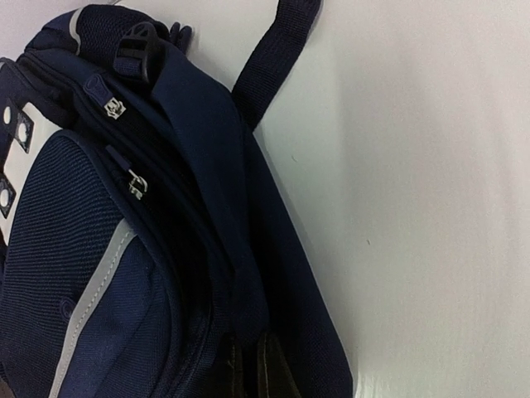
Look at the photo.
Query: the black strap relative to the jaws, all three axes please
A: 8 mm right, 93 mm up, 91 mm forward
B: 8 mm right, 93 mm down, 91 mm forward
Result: A
